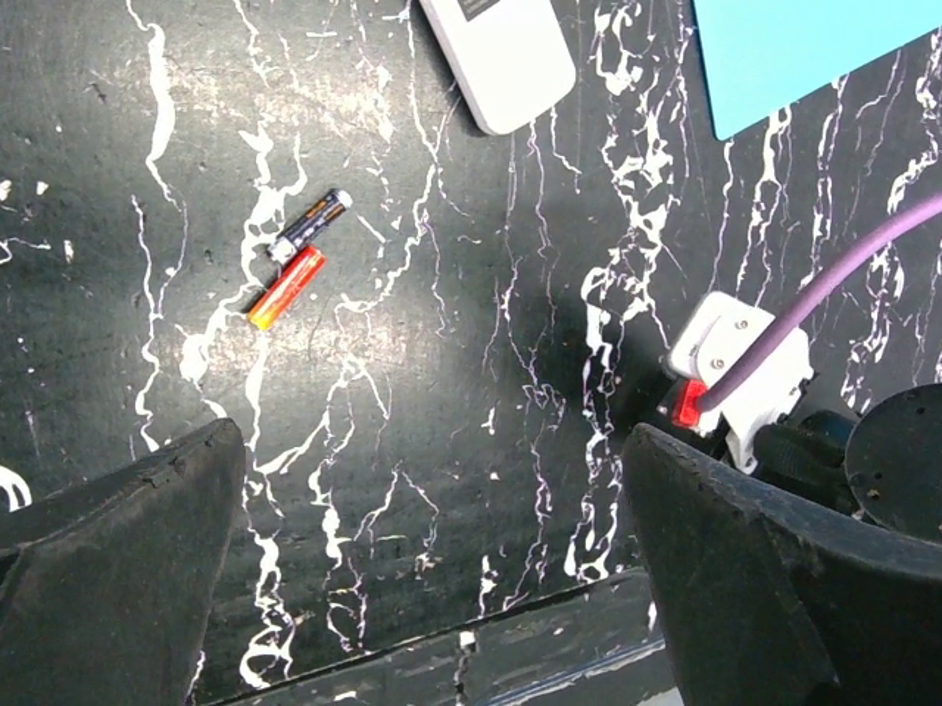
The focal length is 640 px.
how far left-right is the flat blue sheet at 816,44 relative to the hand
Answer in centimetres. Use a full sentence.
The TCP must translate sideways to align with the flat blue sheet at 816,44, by 23.2 cm right.
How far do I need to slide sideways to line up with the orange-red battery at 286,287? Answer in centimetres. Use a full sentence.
Measured left/right from the fingertips, the orange-red battery at 286,287 sits 6.5 cm left.
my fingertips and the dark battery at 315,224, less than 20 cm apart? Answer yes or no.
yes
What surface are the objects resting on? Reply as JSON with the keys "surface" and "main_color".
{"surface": "tabletop", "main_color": "black"}
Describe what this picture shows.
A gripper's two dark fingers reach over a table holding two small batteries, with a white device, a light blue sheet and a white mechanical part with a purple cable nearby.
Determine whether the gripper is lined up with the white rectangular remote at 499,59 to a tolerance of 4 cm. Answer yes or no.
yes
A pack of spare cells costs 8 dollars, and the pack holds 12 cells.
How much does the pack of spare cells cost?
The pack costs 8 dollars.
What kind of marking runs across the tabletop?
Irregular white, marble-like veins run across it.
